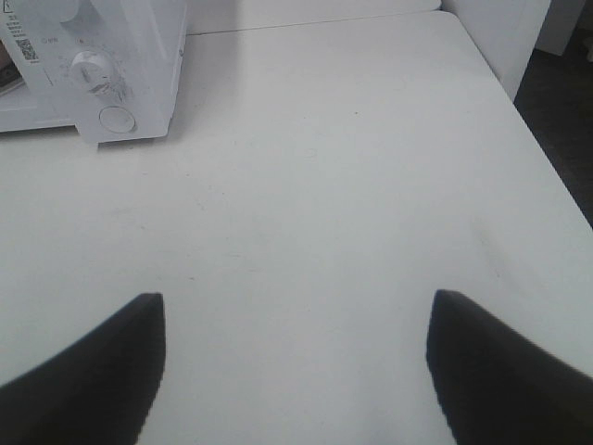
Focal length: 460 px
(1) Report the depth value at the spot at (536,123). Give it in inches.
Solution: Approx. 59.6 in
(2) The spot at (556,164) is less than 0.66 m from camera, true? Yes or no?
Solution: No
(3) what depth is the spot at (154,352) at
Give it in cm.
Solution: Approx. 11.0 cm
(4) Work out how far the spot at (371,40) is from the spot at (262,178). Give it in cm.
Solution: Approx. 29.9 cm
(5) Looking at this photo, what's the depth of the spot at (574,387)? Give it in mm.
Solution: Approx. 75 mm
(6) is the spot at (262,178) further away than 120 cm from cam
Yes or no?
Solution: No
